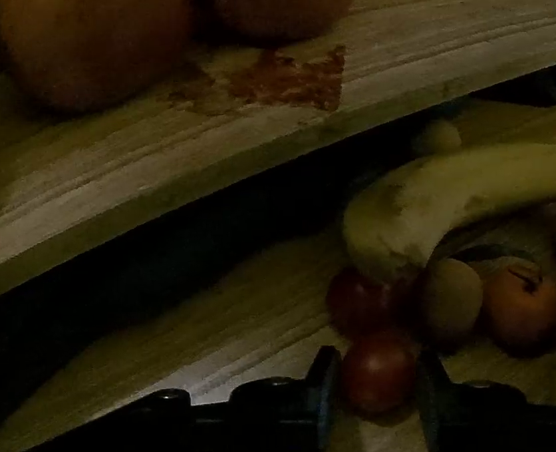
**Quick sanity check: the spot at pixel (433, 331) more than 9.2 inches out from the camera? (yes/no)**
no

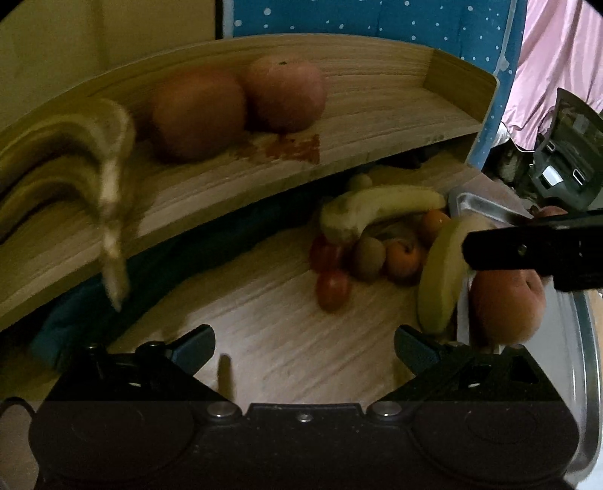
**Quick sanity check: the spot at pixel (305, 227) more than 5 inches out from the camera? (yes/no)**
yes

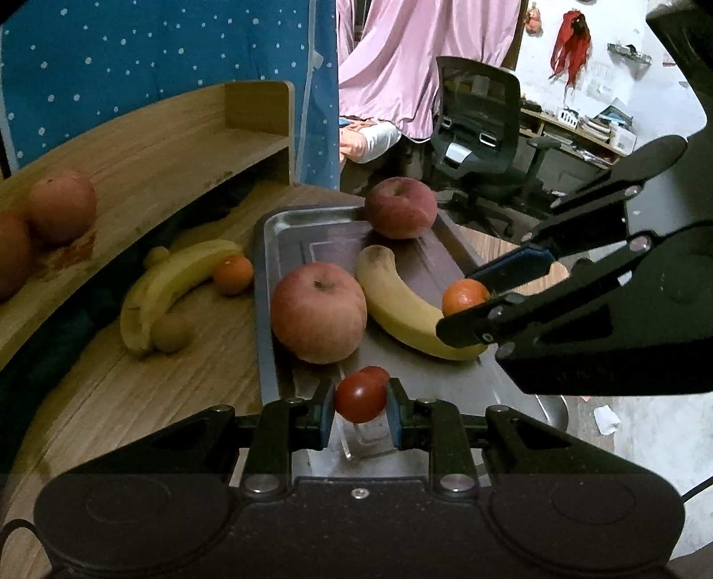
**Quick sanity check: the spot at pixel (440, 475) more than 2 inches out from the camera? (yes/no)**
yes

